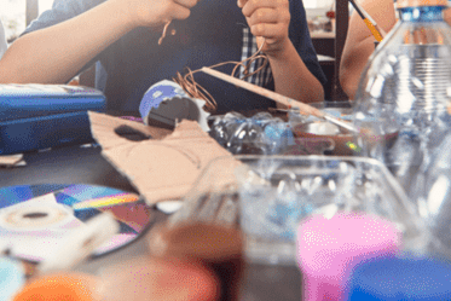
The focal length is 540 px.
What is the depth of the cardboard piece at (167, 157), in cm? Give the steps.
Opposite edges: (101, 152), (230, 153)
Physical span ≈ 12.2 cm
Span in pixels = √((230 - 101)² + (153 - 152)²) = 129 px
Depth = focal length · physical span / span in pixels = 540 · 12.2 / 129 = 51.1 cm
